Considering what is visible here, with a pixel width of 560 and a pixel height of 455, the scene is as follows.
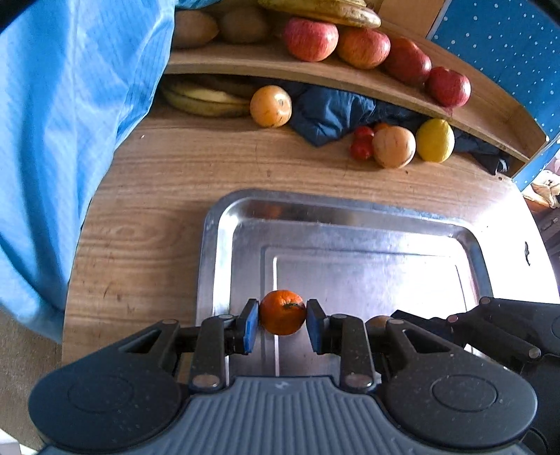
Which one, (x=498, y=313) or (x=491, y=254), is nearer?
(x=498, y=313)

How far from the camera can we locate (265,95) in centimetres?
23.3

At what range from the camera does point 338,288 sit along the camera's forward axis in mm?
196

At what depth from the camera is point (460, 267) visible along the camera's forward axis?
0.232 metres

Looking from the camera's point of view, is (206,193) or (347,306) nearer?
(347,306)

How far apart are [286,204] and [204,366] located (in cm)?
15.6

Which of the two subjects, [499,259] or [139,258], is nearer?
[139,258]

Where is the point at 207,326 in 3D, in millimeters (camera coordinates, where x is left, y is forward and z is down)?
(28, 90, 31)

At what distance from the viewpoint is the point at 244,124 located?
261mm

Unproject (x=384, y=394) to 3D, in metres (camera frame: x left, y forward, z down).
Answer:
(-0.026, 0.054, 0.038)

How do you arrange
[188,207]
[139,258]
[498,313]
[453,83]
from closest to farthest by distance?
[498,313]
[139,258]
[188,207]
[453,83]

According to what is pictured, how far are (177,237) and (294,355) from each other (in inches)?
4.83

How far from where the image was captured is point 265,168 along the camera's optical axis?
9.34 inches

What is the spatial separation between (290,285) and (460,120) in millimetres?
332

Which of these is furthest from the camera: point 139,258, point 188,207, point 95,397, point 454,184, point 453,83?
point 454,184

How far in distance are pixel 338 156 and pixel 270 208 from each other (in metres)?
0.115

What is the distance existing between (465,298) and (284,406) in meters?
0.252

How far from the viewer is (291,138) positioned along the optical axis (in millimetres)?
264

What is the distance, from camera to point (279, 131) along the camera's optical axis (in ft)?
0.871

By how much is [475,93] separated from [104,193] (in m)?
0.572

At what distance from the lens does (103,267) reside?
163 millimetres

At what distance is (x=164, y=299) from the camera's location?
165mm

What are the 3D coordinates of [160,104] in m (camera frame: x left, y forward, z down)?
(0.147, 0.255, -0.167)
